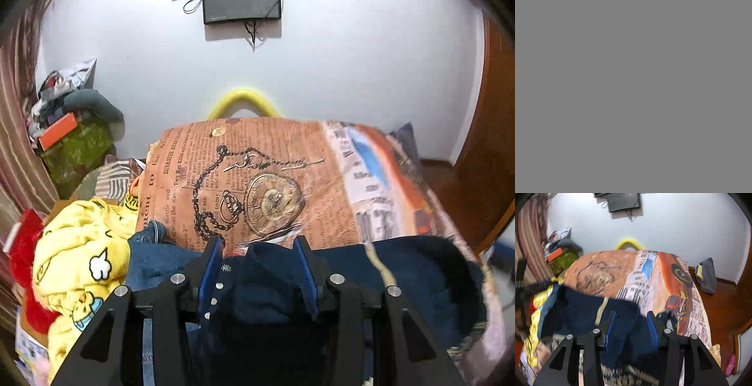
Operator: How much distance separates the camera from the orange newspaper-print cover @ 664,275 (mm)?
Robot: 409
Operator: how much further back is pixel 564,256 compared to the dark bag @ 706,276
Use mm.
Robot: 260
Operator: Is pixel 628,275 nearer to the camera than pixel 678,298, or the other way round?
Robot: pixel 678,298
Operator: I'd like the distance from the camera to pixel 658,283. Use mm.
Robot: 386
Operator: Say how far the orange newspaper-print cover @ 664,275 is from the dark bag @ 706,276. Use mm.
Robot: 958
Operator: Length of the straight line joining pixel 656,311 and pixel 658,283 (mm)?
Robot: 127
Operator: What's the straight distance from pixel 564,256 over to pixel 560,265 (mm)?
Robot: 160
